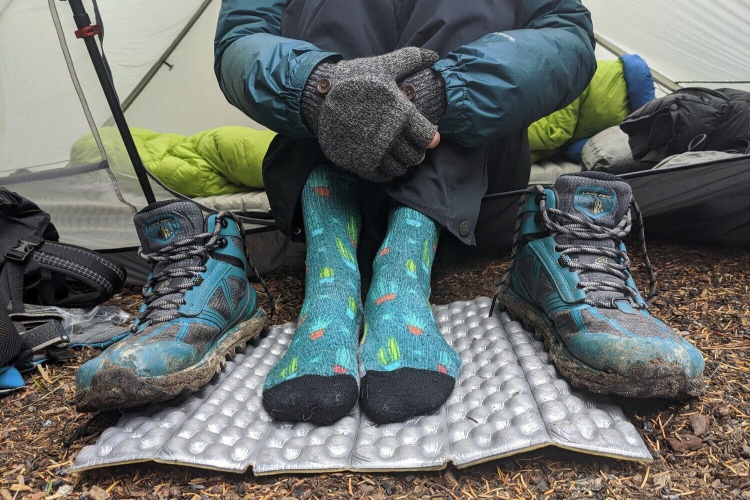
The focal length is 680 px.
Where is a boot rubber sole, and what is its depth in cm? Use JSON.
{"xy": [595, 377], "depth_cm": 63.2}
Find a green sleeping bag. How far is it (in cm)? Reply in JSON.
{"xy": [583, 112], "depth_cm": 124.4}
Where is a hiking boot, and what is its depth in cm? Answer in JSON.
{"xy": [592, 293], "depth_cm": 69.5}
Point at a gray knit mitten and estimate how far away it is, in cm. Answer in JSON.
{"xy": [369, 113], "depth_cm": 70.2}
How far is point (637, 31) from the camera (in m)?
1.325
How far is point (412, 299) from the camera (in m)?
0.739
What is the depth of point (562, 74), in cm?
79.3
